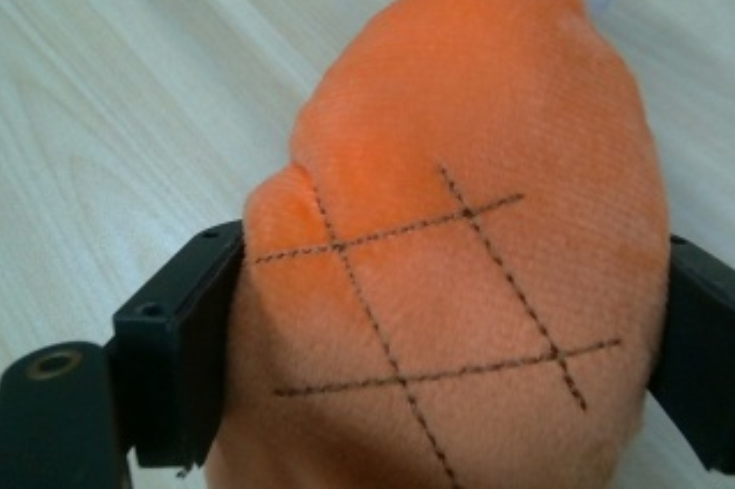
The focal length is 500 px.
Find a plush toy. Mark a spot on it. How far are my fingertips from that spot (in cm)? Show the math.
Where the fingertips would meet: at (423, 250), depth ≈ 11.2 cm
Plush toy: at (448, 321), depth ≈ 6.2 cm
Ahead = object depth - fingertip depth = 6.2 - 11.2 = -5.0 cm
Right of the fingertips ≈ -0.1 cm
Down from the fingertips ≈ 0.5 cm
Straight-line distance = √(ahead² + right² + down²) = √((-5.0)² + (-0.1)² + 0.5²) = 5.0 cm
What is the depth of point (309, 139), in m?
0.072
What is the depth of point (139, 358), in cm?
6.2
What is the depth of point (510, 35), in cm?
6.8
